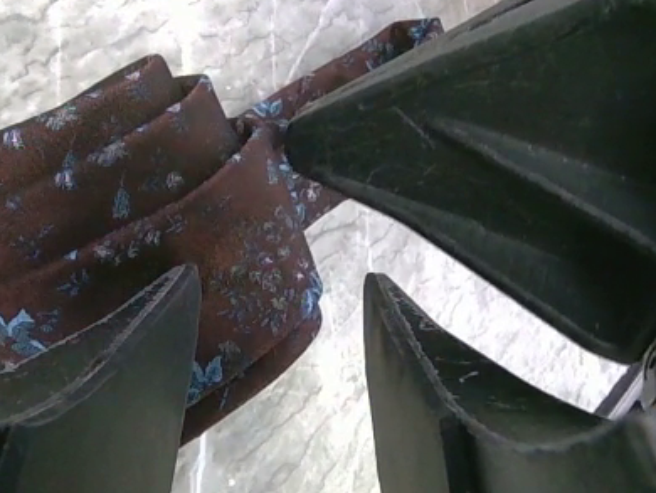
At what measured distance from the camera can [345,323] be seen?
0.24 meters

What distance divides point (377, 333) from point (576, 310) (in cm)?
3.6

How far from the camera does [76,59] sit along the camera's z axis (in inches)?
6.95

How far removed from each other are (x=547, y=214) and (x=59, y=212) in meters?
0.10

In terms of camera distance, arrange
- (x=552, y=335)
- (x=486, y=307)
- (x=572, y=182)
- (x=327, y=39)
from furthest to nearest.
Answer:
(x=552, y=335), (x=486, y=307), (x=327, y=39), (x=572, y=182)

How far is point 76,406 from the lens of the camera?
75 millimetres

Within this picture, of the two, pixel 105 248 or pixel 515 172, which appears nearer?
pixel 515 172

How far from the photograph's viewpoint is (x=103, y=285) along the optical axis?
138 mm

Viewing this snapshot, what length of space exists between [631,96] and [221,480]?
0.16 m

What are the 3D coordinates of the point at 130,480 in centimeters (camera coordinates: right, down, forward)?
(-2.9, 3.4, 9.7)

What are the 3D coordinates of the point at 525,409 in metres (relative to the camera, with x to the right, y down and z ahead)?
(0.023, 0.019, 0.077)

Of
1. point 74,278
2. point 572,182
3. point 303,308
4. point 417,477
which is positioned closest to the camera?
point 417,477

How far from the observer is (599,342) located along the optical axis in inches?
4.59

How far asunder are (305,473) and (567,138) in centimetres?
16.0

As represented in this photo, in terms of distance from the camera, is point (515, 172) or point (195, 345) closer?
point (515, 172)

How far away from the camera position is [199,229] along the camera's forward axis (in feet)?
0.48

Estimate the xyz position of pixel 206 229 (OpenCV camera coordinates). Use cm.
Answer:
(-2.7, -0.4, 14.6)

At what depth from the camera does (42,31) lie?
170 mm

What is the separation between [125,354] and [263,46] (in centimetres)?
15.0

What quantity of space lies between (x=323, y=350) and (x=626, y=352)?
0.435 feet

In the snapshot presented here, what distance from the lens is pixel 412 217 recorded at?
13.3 cm

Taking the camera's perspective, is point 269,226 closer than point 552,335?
Yes

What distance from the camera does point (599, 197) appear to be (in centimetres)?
10.8
